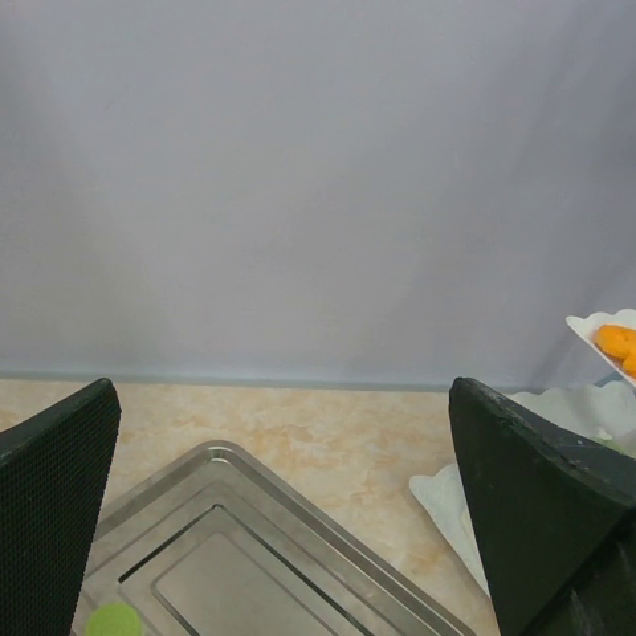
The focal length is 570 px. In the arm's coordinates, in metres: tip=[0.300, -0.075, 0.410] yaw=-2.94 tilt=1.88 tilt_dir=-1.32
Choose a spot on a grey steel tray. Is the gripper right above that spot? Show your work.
Grey steel tray: at (229, 562)
Going straight down, the gripper lands: below the picture
Offset right in the picture: about 0.013 m
Offset up in the picture: about 0.218 m
Picture right, in the arm's axes = (cos(yaw), sin(yaw)) = (cos(-2.94), sin(-2.94)) = (-0.980, -0.200)
Picture up, in the arm's axes = (-sin(yaw), cos(yaw)) = (0.200, -0.980)
Move = offset right * picture right + offset up * picture up = 0.013 * (-0.980, -0.200) + 0.218 * (0.200, -0.980) = (0.031, -0.216) m
Goal = tip + move = (0.300, -0.075) + (0.031, -0.216) = (0.331, -0.291) m
Length of the move = sqrt(0.031^2 + (-0.216)^2) = 0.218 m
Lined up (within 0.02 m)? 0.218 >= 0.02, so no
